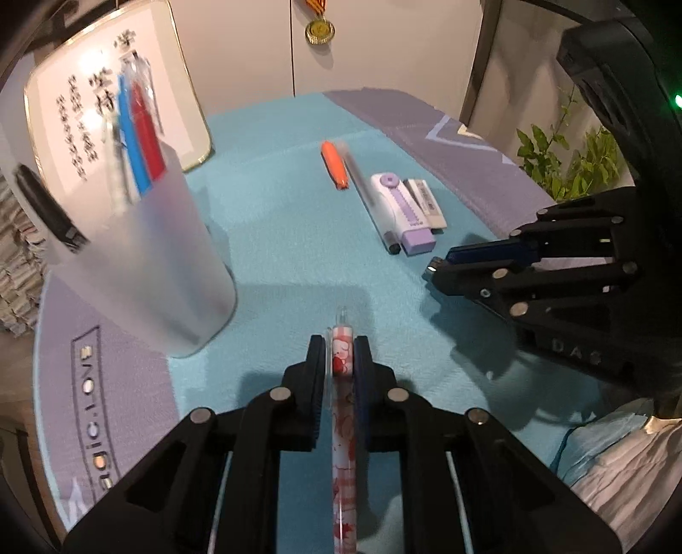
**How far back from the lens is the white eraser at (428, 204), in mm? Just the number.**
187

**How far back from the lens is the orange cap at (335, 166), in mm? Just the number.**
210

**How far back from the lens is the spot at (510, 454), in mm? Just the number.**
47

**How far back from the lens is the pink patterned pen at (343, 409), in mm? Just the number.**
109

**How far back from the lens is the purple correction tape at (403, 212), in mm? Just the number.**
174

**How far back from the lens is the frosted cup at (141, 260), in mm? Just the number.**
72

